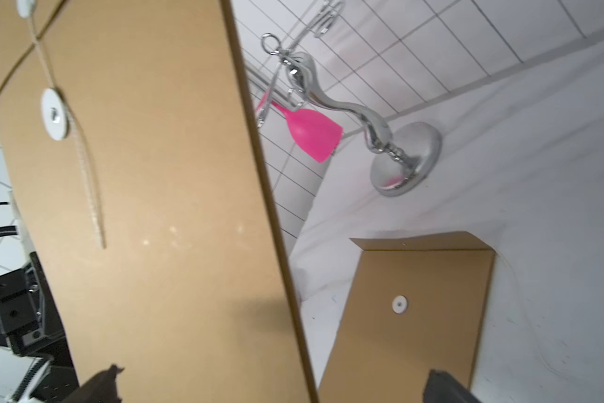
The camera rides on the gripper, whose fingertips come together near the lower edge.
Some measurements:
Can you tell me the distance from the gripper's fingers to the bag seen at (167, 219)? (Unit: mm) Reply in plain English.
The distance separating the bag seen at (167, 219) from the fingertips is 70 mm.
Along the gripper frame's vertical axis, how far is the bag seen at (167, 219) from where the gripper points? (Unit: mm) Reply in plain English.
The up/down offset of the bag seen at (167, 219) from the tool axis, in the gripper's own frame, is 28 mm up.
